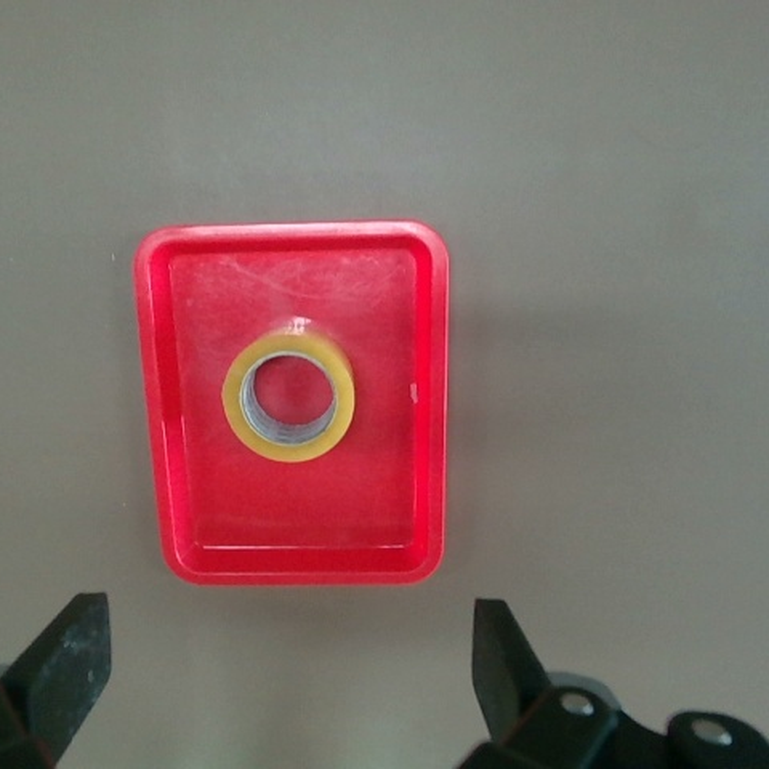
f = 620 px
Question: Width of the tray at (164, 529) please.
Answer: It measures about 268 mm.

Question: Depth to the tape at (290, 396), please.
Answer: That's 575 mm.

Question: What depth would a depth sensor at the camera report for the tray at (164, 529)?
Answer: Approximately 584 mm.

